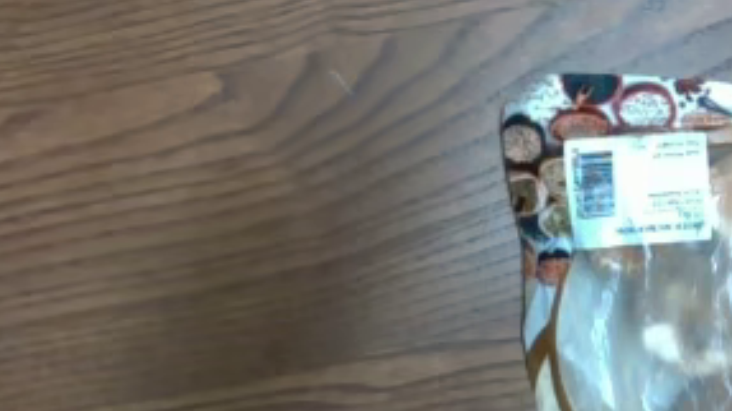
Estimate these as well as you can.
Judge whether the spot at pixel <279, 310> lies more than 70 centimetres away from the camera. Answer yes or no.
no
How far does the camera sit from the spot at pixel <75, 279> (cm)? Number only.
34.0
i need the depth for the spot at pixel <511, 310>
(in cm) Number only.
31.8
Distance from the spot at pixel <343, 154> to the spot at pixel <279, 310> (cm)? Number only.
6.6
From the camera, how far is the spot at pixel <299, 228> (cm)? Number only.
32.9
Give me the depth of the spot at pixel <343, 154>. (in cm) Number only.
32.8
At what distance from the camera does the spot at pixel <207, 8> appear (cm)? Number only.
33.6
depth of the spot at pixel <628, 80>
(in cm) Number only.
29.5
